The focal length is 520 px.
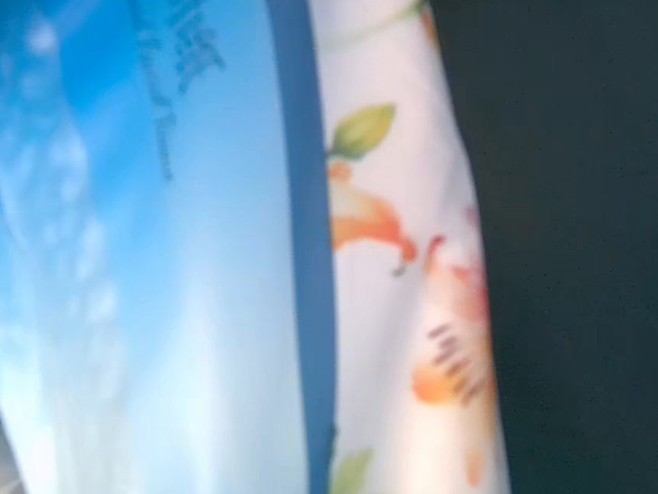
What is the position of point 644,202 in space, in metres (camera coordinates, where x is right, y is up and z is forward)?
(0.096, 0.011, 0.173)

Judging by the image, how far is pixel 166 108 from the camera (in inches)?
2.21

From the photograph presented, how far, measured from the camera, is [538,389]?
0.542 feet

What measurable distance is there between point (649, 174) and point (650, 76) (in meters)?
0.028

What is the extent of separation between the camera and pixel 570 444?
164 mm

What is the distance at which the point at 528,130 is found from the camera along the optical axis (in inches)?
6.85

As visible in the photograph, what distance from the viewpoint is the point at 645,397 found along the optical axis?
0.167 metres

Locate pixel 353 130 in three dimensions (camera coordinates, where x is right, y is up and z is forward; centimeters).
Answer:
(0.3, 1.3, 6.6)

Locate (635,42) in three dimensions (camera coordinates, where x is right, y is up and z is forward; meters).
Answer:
(0.093, 0.058, 0.178)

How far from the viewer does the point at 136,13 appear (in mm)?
56

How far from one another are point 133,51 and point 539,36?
154mm

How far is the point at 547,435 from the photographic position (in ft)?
0.538

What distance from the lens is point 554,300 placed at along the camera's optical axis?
6.63 inches

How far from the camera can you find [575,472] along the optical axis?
6.43 inches

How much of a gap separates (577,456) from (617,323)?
0.040m
